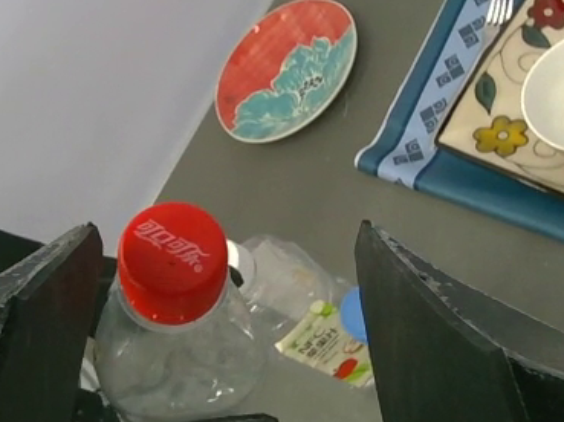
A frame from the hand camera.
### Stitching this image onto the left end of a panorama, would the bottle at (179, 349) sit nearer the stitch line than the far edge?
no

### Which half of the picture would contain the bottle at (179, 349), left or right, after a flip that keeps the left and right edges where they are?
left

